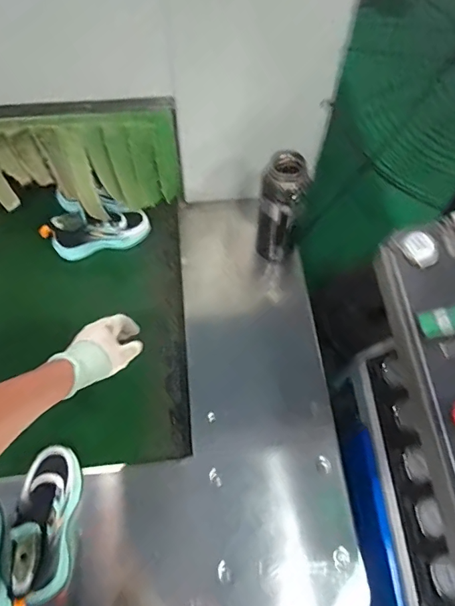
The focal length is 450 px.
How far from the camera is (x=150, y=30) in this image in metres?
0.681

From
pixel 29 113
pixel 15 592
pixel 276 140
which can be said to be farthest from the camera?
pixel 276 140

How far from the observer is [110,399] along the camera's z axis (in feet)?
2.720

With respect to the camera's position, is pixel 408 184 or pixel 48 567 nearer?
pixel 48 567

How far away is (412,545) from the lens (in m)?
0.725

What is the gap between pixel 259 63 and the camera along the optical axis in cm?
73.0

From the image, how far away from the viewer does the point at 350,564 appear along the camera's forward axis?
66.0cm

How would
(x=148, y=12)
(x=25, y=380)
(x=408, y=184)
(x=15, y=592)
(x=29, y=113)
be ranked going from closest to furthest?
(x=25, y=380) < (x=15, y=592) < (x=148, y=12) < (x=29, y=113) < (x=408, y=184)

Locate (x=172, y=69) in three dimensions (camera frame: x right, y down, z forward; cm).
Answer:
(-9.0, -38.2, 73.1)

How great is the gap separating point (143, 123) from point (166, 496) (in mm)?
642

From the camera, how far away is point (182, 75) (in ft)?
2.430

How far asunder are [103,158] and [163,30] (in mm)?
258

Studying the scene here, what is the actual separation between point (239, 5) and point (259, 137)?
0.225 metres

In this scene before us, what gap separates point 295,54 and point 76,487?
0.757 meters

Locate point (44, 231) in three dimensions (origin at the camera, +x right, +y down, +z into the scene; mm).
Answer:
(-353, -139, 863)

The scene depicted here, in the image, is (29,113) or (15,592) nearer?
(15,592)

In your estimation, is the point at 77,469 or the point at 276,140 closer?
the point at 77,469

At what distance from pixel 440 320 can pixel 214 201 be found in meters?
0.558

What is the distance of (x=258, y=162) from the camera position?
87.9 centimetres

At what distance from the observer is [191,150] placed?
864 mm

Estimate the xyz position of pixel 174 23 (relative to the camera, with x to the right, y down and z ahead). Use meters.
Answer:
(-0.079, -0.422, 0.676)

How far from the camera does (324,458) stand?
0.727 m

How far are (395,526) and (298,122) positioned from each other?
0.734m
